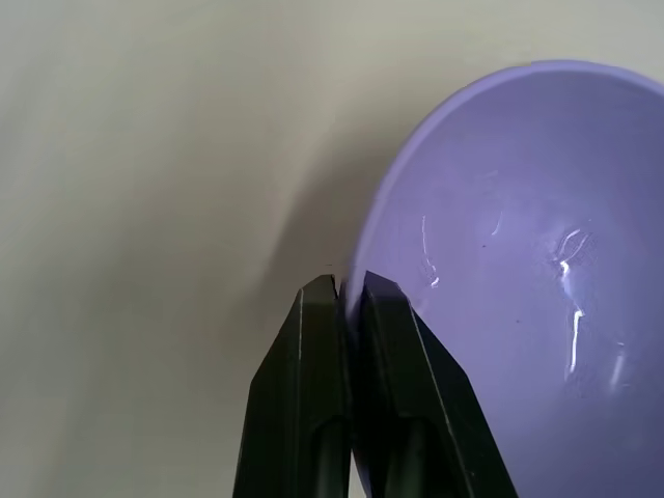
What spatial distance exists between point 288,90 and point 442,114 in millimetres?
88

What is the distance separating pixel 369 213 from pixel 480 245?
0.224ft

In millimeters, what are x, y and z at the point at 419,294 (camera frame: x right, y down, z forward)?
(28, 14, 125)

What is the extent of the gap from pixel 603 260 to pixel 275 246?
112mm

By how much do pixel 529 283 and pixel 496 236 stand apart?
0.02m

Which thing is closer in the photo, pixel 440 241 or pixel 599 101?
pixel 599 101

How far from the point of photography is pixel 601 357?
141mm

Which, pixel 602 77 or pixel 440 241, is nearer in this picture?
pixel 602 77

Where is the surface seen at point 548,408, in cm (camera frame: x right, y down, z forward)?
(7.5, 5.4, 13.8)

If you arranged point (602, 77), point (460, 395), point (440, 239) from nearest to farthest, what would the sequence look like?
point (460, 395)
point (602, 77)
point (440, 239)

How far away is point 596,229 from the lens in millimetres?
136

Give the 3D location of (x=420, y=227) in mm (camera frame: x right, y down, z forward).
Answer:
(27, -6, 117)

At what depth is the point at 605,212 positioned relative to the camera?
13.3cm

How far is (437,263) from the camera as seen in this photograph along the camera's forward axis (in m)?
0.12

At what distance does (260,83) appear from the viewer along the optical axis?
0.15 m

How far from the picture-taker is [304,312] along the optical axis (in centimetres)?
7.2

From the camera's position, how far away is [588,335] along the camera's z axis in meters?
0.14

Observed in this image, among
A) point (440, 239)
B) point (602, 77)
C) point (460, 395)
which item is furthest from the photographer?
point (440, 239)

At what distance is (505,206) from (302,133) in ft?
0.24

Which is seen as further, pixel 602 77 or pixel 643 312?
pixel 643 312

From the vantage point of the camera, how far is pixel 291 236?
14.3 cm

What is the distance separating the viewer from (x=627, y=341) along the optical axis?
140mm
